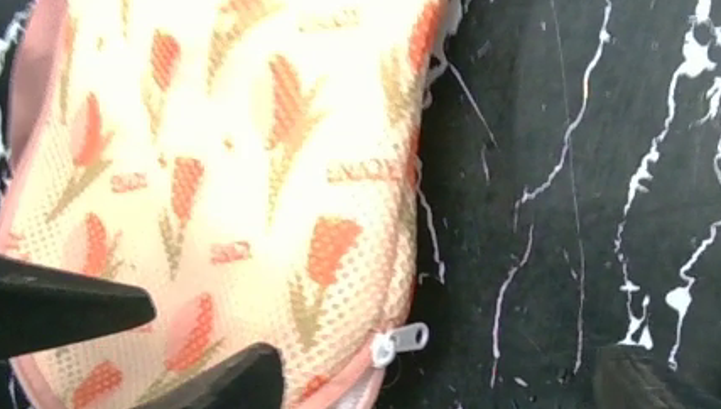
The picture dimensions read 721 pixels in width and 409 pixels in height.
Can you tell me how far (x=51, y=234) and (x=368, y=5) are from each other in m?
0.161

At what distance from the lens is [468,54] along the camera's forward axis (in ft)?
0.806

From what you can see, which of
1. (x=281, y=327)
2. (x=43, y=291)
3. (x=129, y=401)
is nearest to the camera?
(x=43, y=291)

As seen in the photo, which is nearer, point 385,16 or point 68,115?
point 385,16

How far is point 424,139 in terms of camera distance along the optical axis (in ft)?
0.833

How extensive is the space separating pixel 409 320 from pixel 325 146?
0.071 metres

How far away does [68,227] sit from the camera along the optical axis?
0.303 metres

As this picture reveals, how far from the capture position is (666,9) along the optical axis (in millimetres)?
207

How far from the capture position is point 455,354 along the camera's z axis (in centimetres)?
24.2

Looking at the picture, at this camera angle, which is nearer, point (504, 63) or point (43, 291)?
point (43, 291)

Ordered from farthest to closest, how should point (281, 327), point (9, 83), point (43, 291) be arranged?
1. point (9, 83)
2. point (281, 327)
3. point (43, 291)

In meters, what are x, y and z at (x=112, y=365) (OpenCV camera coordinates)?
(-0.086, 0.057, 0.270)

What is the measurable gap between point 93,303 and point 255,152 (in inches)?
2.56

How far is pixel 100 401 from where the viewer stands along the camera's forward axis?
26.5 centimetres

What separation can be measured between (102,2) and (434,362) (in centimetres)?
17.8

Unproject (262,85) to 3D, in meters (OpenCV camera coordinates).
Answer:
(-0.029, -0.036, 0.237)

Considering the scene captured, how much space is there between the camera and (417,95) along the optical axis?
0.221 meters

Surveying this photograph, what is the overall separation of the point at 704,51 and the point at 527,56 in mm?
55

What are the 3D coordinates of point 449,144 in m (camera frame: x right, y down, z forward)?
(0.031, -0.020, 0.248)

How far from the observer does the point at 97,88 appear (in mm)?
298

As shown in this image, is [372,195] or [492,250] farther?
[492,250]

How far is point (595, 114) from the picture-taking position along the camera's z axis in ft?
0.714

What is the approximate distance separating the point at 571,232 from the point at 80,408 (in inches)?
7.14
